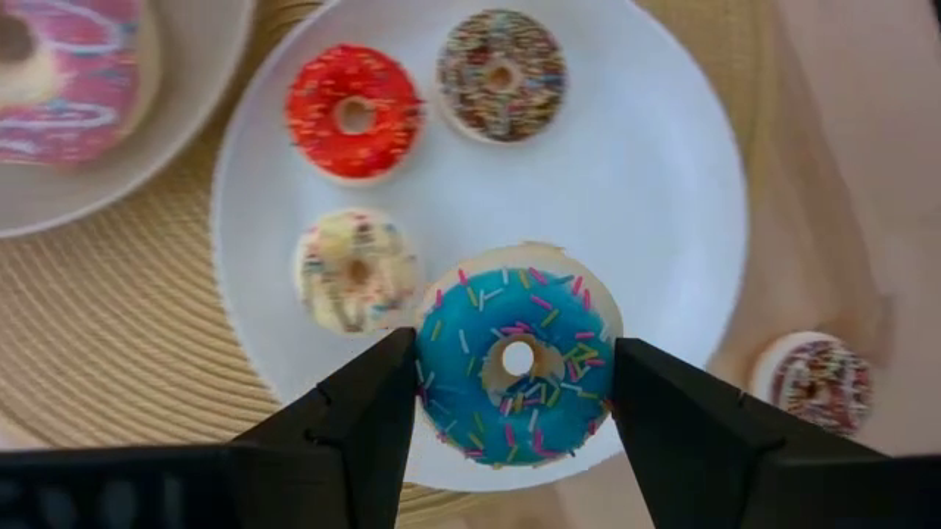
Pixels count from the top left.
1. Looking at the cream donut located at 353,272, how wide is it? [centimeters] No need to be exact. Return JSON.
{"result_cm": 4}
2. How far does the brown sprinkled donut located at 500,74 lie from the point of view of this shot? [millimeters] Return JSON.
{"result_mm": 175}
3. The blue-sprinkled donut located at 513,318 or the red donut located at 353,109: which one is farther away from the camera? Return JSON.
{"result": "red donut"}
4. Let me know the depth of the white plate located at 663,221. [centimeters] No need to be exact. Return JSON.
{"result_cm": 18}
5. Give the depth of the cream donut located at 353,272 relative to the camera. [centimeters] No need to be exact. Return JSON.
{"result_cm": 17}
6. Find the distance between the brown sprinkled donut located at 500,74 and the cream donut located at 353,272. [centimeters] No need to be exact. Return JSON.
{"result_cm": 9}
